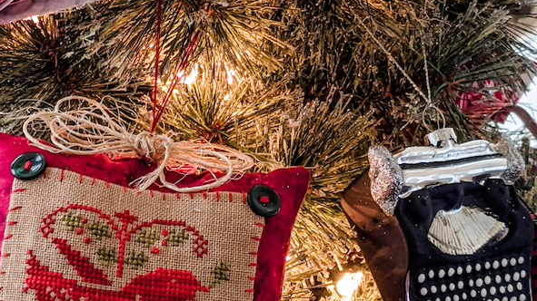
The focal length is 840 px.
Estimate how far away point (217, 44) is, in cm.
39.2
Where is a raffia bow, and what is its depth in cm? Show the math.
Location: (124, 143)
Edge pixels: (30, 116), (249, 168)
Span in the image = √((249 - 30)² + (168 - 116)²) = 225 px
Physical span ≈ 9.6 cm
Distance from the camera = focal length · physical span / span in the image = 840 · 9.6 / 225 = 35.8 cm
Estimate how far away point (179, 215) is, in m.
0.329
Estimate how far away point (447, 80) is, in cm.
40.5
